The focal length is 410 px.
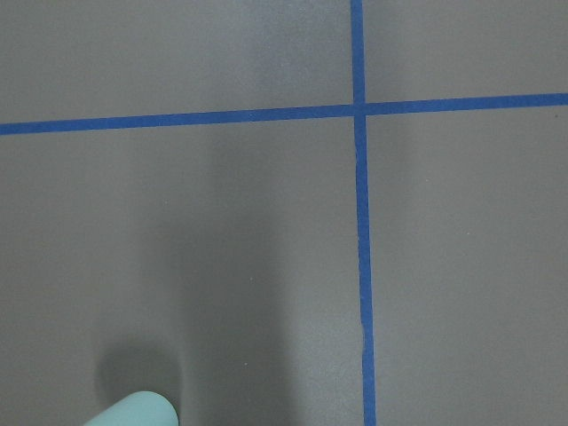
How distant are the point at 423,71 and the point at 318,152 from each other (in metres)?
0.110

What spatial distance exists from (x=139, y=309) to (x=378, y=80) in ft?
0.931

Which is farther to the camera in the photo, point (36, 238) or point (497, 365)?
point (36, 238)

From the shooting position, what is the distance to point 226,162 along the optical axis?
0.352m

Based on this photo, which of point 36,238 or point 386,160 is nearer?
point 386,160

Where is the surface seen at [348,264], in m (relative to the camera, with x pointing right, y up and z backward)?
(0.054, -0.045, -0.345)

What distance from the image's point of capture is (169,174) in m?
0.356

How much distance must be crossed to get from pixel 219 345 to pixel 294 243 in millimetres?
109

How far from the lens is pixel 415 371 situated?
1.122ft

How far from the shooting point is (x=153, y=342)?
35.7 centimetres

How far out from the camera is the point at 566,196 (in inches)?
13.10

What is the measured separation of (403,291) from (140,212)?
235mm

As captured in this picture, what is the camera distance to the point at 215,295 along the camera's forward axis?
353 mm

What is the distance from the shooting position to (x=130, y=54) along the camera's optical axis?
358 mm

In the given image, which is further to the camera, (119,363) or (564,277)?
(119,363)

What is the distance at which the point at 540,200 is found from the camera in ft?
1.096

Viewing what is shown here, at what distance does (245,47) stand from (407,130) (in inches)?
6.10

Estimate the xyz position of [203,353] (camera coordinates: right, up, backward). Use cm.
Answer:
(-7.0, -12.3, -35.4)

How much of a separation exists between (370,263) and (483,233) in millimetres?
95

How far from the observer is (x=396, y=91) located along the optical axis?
13.44 inches

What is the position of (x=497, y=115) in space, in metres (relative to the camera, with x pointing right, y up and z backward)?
(0.175, 0.079, -0.336)
